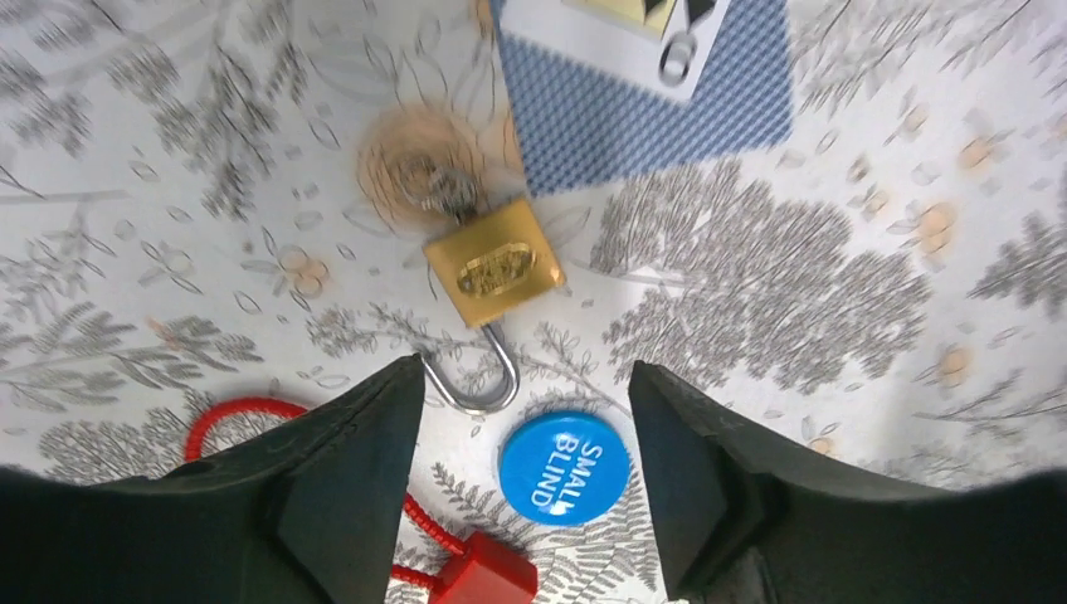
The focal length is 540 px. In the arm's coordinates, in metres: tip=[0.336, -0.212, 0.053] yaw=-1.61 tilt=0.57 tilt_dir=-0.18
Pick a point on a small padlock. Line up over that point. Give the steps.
Small padlock: pixel (495, 263)
Spot straight below the gripper: (518, 323)
Error right in the picture ≈ -0.008 m
Error up in the picture ≈ 0.024 m
Picture right, in the arm's axes = (cos(yaw), sin(yaw)) = (cos(-1.61), sin(-1.61)) = (-0.039, -0.999)
Picture up, in the arm's axes = (-sin(yaw), cos(yaw)) = (0.999, -0.039)
Move = error right × picture right + error up × picture up = -0.008 × (-0.039, -0.999) + 0.024 × (0.999, -0.039) = (0.024, 0.007) m
Goal = tip + move = (0.336, -0.212) + (0.024, 0.007) = (0.360, -0.205) m
Length of the move = √(0.024² + 0.007²) = 0.025 m
Already lined up (within 0.02 m)? 0.025 ≥ 0.02, so no
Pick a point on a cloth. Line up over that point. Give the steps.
Cloth: pixel (828, 269)
Spot straight below the gripper: (518, 323)
Error right in the picture ≈ 0.110 m
Error up in the picture ≈ 0.018 m
Picture right, in the arm's axes = (cos(yaw), sin(yaw)) = (cos(-1.61), sin(-1.61)) = (-0.039, -0.999)
Picture up, in the arm's axes = (-sin(yaw), cos(yaw)) = (0.999, -0.039)
Move = error right × picture right + error up × picture up = 0.110 × (-0.039, -0.999) + 0.018 × (0.999, -0.039) = (0.014, -0.111) m
Goal = tip + move = (0.336, -0.212) + (0.014, -0.111) = (0.350, -0.323) m
Length of the move = √(0.014² + (-0.111)²) = 0.112 m
Already lined up (within 0.02 m)? 0.112 ≥ 0.02, so no
